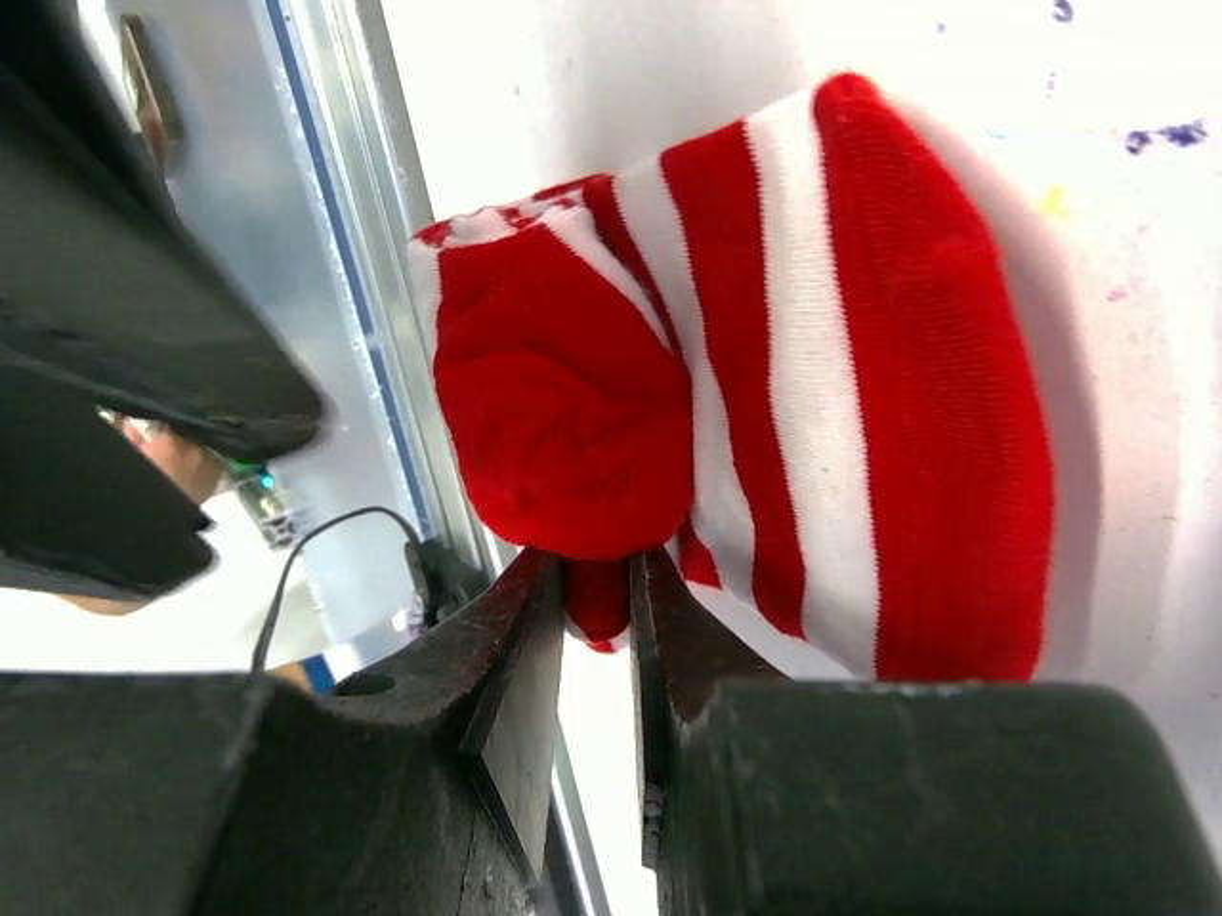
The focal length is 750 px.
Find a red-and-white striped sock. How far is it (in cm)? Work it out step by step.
Pixel: (739, 344)
Opposite edges: (665, 151), (813, 642)
Size in pixels = sqrt((813 - 665)^2 + (642 - 151)^2) = 513 px
Real size: about 7.8 cm
Distance = focal length * real size / size in pixels = 750 * 7.8 / 513 = 11.4 cm
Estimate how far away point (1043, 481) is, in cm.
7.5
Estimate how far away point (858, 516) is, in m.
0.102
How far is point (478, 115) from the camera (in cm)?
17.1
